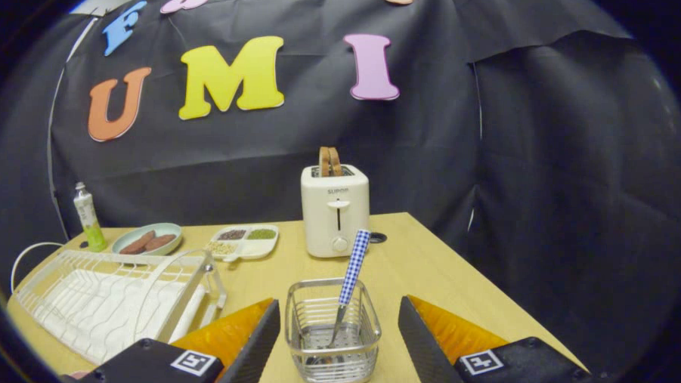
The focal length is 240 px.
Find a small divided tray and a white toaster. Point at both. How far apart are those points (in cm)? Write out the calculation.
Small divided tray: pixel (232, 245), depth ~ 49.8 cm
White toaster: pixel (332, 193), depth ~ 41.4 cm
Offset across the image ~ 25.8 cm
Depth offset = 49.8 - 41.4 = 8.4 cm
Straight-line distance = sqrt(offset across the image**2 + depth offset**2) = sqrt(25.8**2 + 8.4**2) = 27.1 cm
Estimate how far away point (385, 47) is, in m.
0.655
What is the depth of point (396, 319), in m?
0.289
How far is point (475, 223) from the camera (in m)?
0.874
